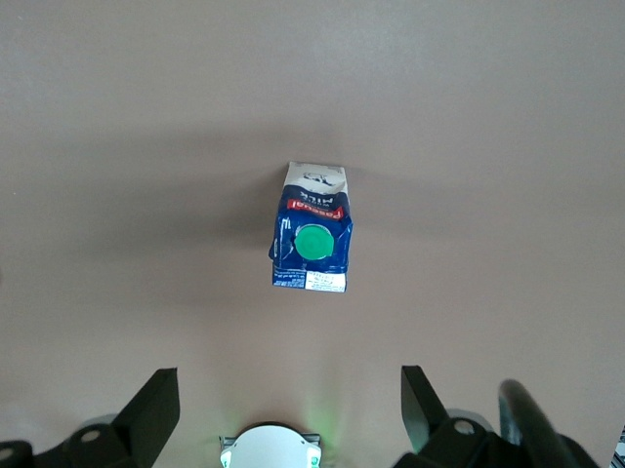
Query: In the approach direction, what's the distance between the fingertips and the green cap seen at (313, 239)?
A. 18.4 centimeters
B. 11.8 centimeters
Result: A
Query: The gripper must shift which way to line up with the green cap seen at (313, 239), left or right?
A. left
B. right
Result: B
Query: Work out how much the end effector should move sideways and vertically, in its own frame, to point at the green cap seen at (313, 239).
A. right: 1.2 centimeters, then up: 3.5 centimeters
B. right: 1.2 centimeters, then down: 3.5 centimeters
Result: A
